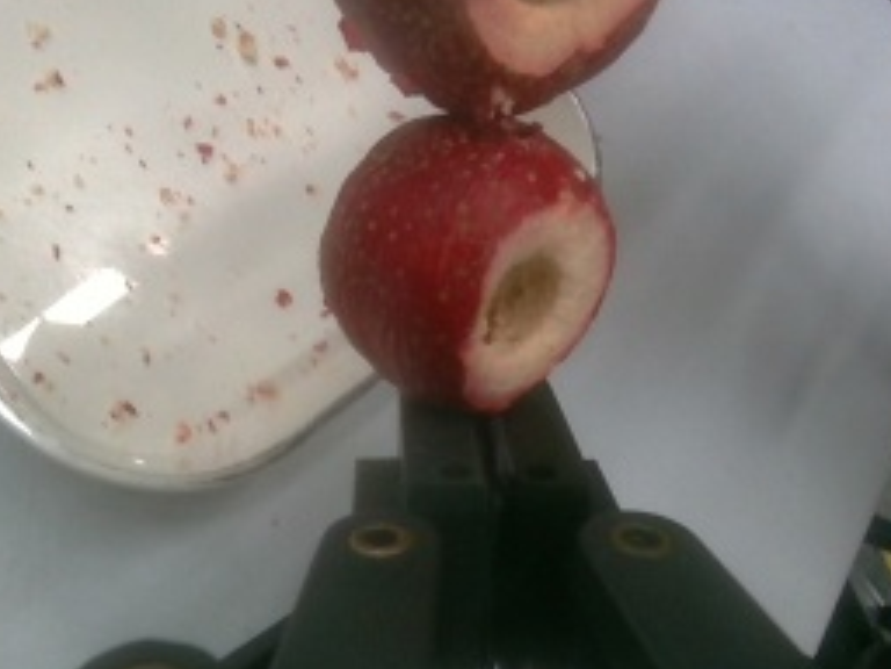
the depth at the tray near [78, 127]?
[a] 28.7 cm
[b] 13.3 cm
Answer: [b]
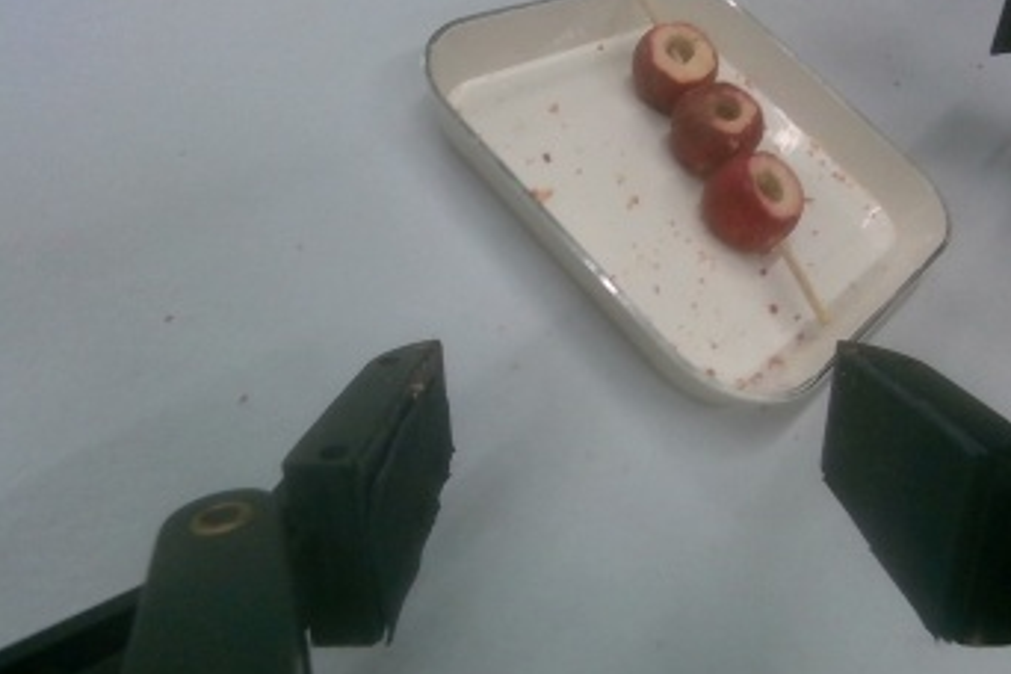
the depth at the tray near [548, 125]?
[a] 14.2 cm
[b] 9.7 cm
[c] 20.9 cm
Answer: [c]
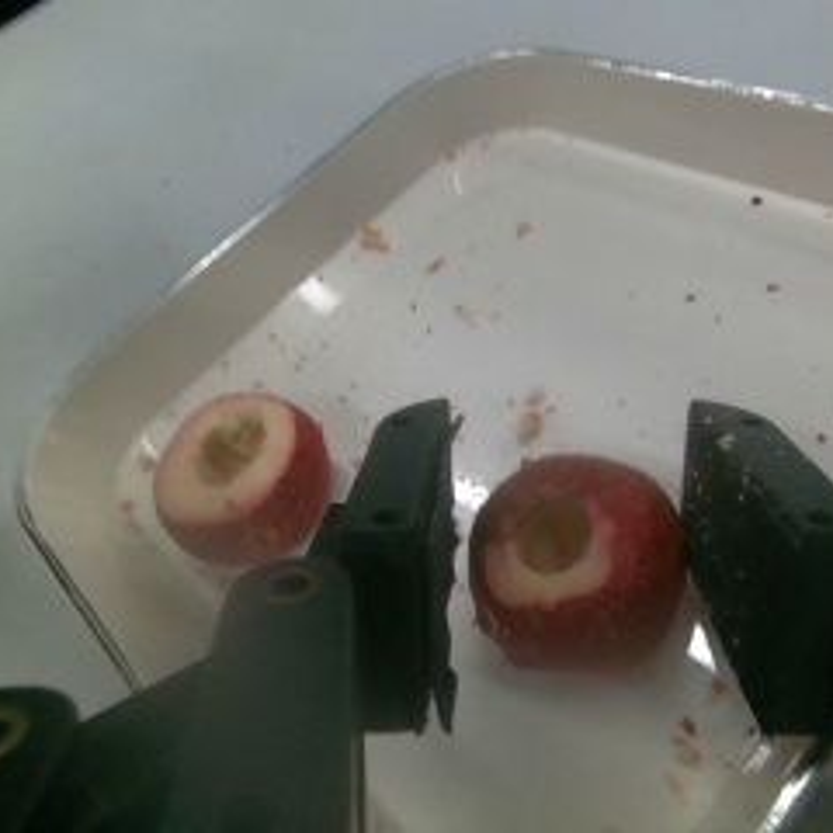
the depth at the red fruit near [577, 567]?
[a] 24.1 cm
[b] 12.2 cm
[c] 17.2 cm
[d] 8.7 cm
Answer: [d]
